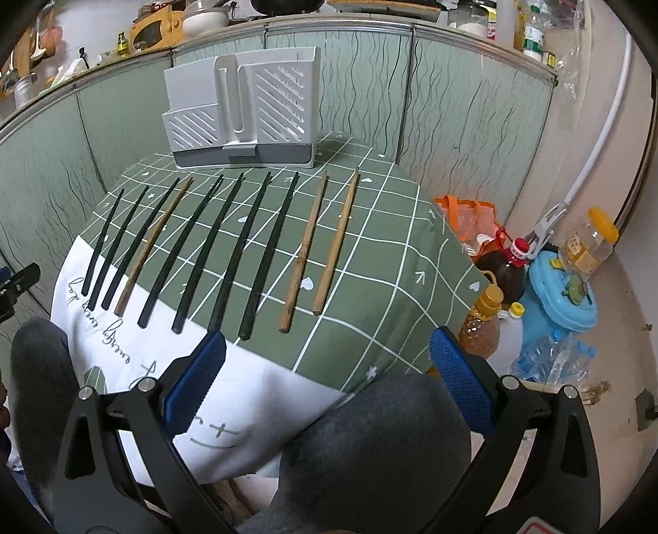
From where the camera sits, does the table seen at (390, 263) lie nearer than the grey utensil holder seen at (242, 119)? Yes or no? Yes.
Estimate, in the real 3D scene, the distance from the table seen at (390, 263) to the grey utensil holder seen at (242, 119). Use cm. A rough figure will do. 28 centimetres.
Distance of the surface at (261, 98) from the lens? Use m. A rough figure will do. 0.28 metres.
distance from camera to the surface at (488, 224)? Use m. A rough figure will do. 0.63 metres.
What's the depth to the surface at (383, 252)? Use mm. 239 millimetres.
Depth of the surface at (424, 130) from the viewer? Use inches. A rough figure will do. 25 inches.
